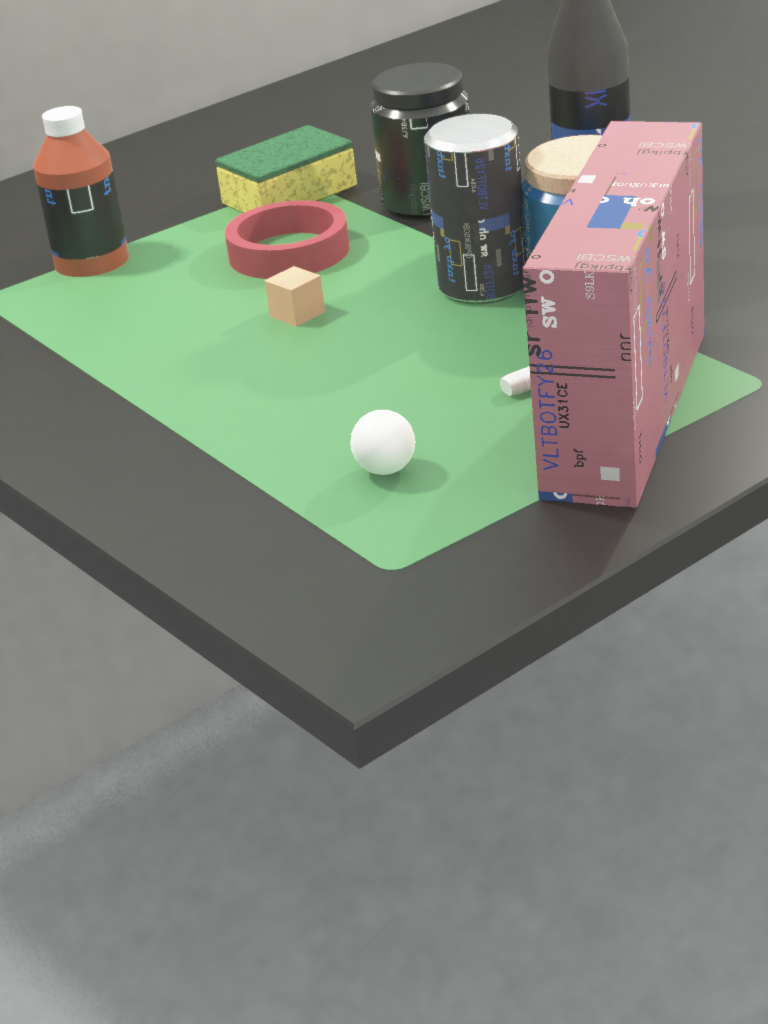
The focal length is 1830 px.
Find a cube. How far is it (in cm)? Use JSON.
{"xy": [295, 296], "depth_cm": 131.4}
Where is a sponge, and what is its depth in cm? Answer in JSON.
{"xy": [287, 169], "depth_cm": 148.8}
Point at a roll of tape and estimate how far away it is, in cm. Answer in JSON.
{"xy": [282, 224], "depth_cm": 146.5}
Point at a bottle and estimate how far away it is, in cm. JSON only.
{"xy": [78, 198], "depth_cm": 140.5}
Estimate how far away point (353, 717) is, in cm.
93.2
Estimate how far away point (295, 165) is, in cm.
149.2
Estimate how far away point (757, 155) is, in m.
1.509
